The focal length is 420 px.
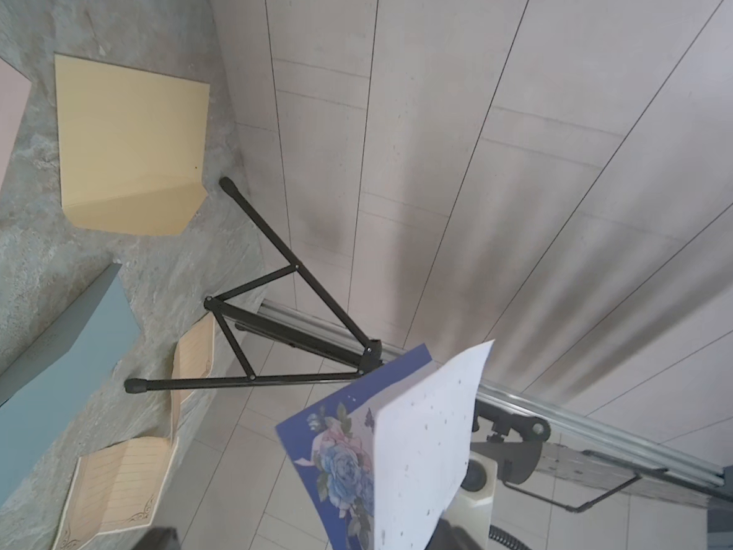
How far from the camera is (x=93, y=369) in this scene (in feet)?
1.334

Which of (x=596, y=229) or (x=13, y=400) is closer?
(x=13, y=400)

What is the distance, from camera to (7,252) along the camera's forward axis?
0.938 feet

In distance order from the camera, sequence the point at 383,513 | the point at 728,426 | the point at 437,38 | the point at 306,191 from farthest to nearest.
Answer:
the point at 728,426, the point at 306,191, the point at 437,38, the point at 383,513

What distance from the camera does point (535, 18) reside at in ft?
1.377

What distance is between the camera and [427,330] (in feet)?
2.693

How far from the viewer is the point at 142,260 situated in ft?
1.483

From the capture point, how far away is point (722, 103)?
42.5 cm

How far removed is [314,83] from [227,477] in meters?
0.664

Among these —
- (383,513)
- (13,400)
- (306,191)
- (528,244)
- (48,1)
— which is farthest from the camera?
(306,191)

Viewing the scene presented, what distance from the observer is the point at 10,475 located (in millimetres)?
335

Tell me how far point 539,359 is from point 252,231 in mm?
555

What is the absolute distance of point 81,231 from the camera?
35.3cm

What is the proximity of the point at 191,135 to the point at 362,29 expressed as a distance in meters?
0.222

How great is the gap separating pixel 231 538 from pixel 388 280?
523 millimetres

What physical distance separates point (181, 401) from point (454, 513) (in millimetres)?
492

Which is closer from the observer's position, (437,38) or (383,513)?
(383,513)

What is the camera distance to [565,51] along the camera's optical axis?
16.94 inches

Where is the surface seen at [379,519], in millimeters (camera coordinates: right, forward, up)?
(4, 161, -91)

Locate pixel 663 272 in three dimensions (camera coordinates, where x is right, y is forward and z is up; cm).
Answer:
(35.2, 56.0, -0.1)

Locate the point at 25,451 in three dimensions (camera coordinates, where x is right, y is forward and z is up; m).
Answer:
(-0.328, 0.347, -0.158)

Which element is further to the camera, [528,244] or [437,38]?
[528,244]

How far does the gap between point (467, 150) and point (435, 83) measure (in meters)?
0.084
